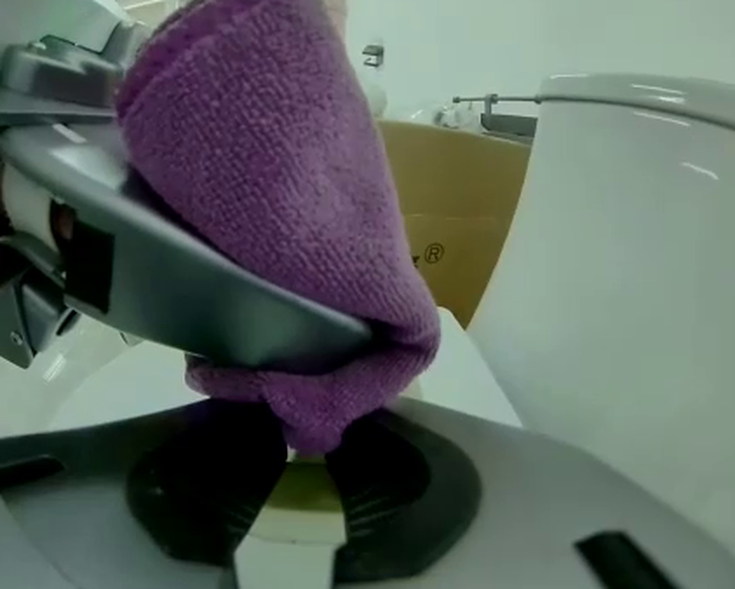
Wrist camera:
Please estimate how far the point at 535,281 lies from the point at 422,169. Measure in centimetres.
Close to 20.3 cm.
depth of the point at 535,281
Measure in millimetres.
269 mm, roughly.
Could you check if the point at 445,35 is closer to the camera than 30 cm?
No.
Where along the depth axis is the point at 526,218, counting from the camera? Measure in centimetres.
About 27.6 cm.
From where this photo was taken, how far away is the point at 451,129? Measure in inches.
Close to 12.5 in.
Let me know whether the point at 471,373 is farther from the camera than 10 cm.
Yes.
